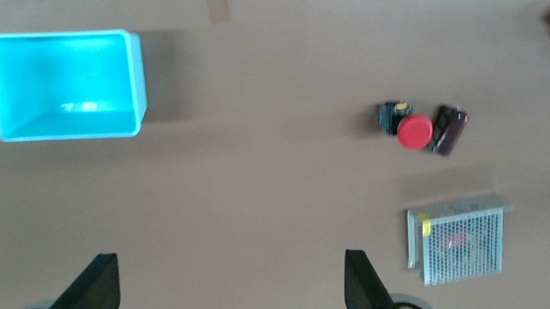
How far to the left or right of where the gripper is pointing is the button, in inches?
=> right by 7.0
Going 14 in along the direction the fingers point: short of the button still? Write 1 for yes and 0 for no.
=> 0
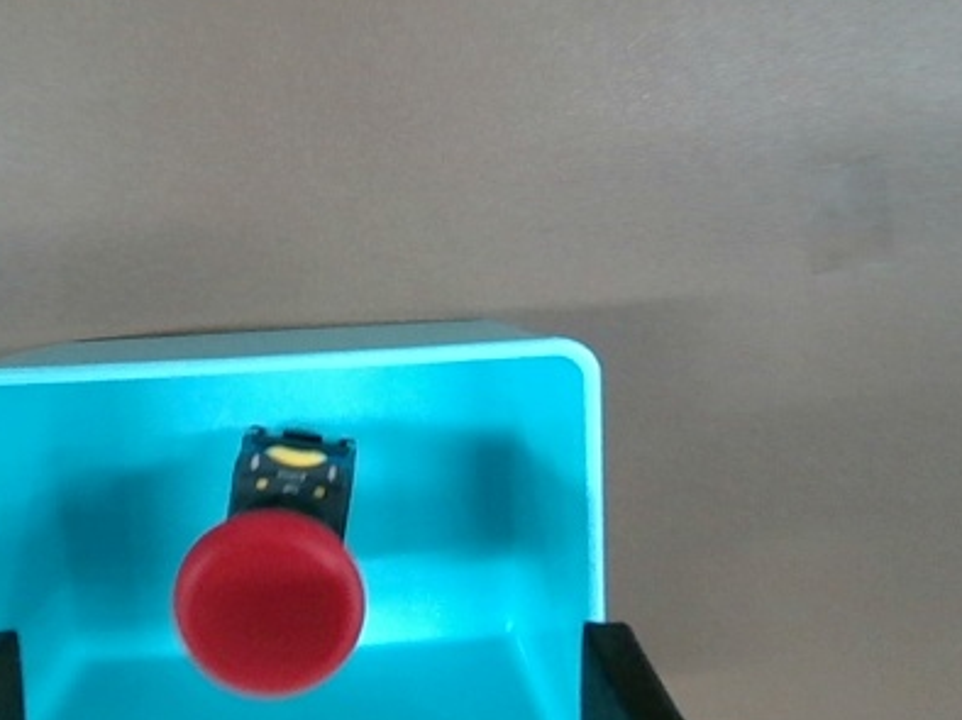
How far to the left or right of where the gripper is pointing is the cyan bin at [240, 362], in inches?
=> left by 0.6
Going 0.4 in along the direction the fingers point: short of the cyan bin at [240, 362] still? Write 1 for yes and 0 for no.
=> 1
